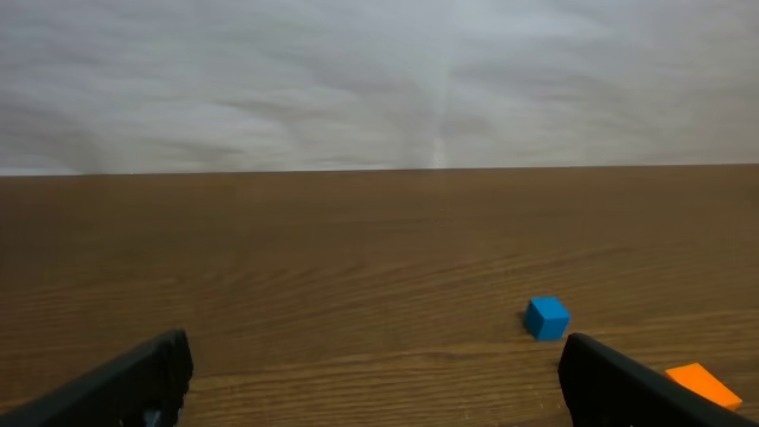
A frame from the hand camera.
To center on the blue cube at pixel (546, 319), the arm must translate right.
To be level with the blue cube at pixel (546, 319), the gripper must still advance 195 millimeters.
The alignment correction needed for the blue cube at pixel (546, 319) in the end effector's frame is 139 millimeters right and 156 millimeters down.
